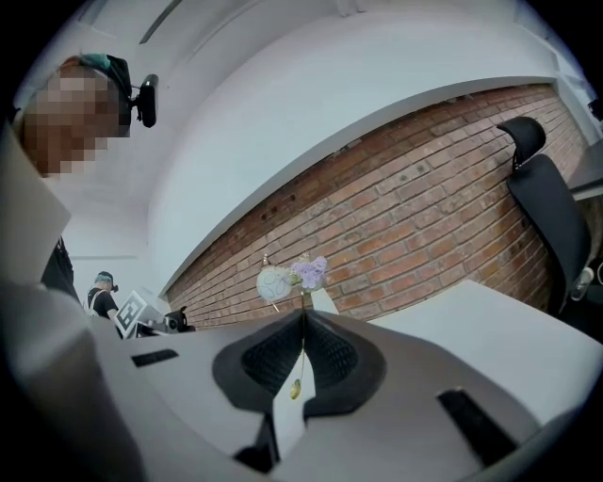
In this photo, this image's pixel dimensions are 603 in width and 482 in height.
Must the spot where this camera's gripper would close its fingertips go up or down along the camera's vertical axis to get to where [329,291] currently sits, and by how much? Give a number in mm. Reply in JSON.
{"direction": "down", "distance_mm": 165}

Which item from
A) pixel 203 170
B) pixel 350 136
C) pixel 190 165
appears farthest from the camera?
pixel 190 165

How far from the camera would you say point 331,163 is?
0.58m

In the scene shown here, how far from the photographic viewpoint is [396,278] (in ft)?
1.53

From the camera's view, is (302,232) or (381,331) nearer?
(381,331)

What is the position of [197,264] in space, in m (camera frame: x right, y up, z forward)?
(-0.931, -0.210, 1.084)

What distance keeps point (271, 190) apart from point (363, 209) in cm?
41.5

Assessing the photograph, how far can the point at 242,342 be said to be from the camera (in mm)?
54

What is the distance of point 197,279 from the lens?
1094 mm

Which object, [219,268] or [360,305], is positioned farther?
[219,268]

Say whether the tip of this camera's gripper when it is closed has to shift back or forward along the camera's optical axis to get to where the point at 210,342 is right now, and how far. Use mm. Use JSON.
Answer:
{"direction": "back", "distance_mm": 57}

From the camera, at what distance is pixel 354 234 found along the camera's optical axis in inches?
21.34

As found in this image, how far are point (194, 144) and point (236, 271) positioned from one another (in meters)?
1.20

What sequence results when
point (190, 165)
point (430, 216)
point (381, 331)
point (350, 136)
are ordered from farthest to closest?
1. point (190, 165)
2. point (350, 136)
3. point (430, 216)
4. point (381, 331)

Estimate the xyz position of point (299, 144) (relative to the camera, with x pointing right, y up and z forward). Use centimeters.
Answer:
(-1.4, 37.4, 49.3)

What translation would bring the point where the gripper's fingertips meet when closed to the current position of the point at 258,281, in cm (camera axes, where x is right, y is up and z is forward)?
(-15.5, -9.7, 39.3)

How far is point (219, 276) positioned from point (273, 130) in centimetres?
97.7

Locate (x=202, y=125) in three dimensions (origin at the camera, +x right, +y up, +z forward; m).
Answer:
(-0.923, 1.055, 0.929)

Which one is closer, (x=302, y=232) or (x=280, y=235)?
(x=302, y=232)

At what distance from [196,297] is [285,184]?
1314 mm

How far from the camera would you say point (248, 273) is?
0.79 metres

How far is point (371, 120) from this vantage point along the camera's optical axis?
412 mm

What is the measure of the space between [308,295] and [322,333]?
56.6cm

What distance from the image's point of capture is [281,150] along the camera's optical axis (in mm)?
528

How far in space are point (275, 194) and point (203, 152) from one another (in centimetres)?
73.5

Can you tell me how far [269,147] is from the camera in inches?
21.83

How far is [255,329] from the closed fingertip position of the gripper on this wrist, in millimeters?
43
